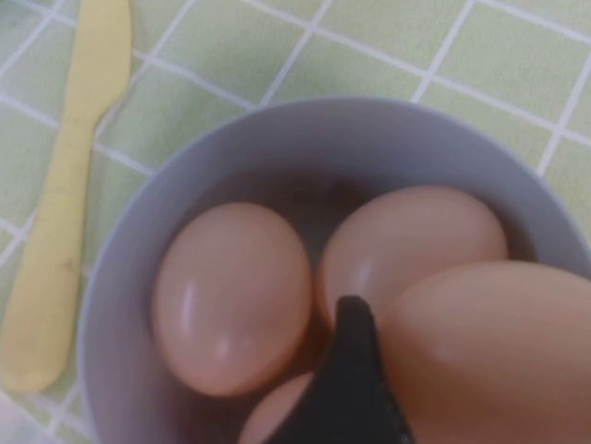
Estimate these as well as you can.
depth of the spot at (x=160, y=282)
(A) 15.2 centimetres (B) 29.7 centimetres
A
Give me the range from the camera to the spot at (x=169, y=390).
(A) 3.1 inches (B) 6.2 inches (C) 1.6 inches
B
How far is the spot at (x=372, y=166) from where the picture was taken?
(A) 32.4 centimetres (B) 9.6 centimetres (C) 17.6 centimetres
C
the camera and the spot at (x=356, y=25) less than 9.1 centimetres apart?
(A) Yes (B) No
B
